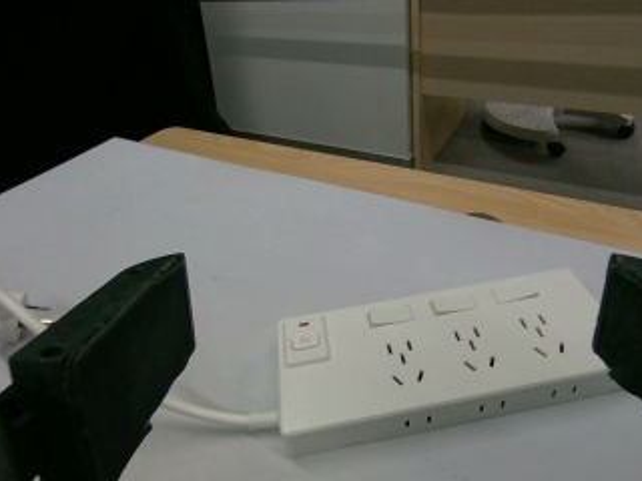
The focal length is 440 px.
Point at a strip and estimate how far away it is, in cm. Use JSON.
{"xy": [440, 355], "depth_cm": 26.5}
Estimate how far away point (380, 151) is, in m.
1.69
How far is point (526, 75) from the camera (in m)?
1.33
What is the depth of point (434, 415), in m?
0.24
